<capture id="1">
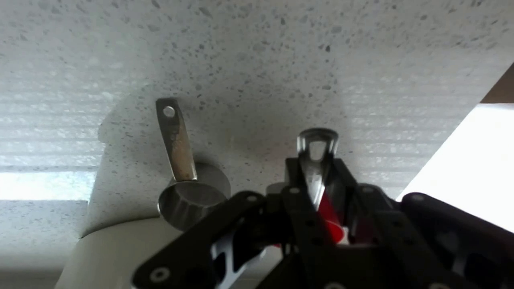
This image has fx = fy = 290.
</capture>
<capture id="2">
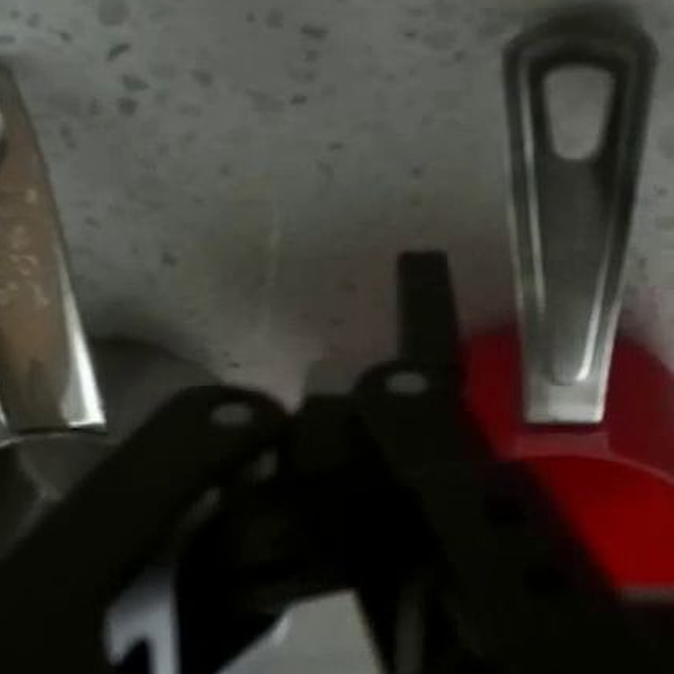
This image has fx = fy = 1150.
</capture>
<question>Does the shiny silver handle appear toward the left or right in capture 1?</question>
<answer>left</answer>
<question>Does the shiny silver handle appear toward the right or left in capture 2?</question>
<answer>right</answer>
